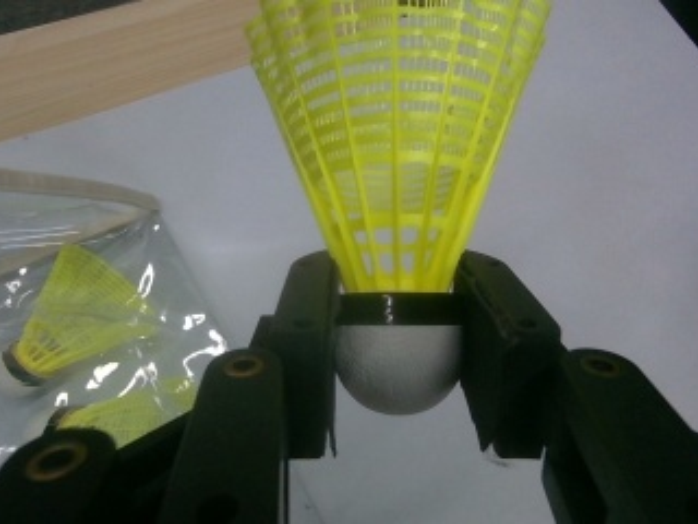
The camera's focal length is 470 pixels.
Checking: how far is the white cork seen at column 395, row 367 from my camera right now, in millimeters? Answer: About 81 millimeters.
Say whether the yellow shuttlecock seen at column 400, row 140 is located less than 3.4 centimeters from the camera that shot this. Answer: no
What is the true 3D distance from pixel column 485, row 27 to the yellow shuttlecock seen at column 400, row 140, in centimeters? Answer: Roughly 2.0 centimeters.
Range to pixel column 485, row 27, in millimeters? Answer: Pixel column 485, row 27 sits about 68 millimeters away.
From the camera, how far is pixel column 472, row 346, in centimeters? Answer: Roughly 8.3 centimeters from the viewpoint.
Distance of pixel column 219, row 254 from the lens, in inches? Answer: It's 12.1 inches away.
